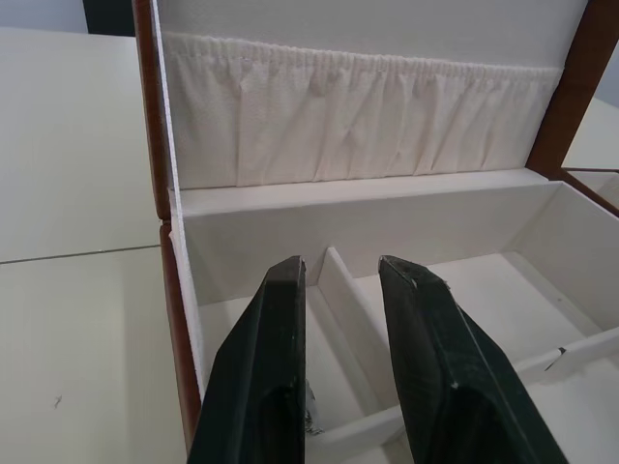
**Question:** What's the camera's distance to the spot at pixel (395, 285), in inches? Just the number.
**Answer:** 3.4

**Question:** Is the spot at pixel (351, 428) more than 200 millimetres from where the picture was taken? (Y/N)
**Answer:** N

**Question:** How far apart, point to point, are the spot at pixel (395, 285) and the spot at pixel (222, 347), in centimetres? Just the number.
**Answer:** 4.0

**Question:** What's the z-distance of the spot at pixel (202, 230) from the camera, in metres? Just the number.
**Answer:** 0.144

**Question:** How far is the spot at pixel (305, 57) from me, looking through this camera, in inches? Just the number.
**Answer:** 6.1

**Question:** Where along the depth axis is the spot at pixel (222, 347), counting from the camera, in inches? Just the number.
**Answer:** 2.6

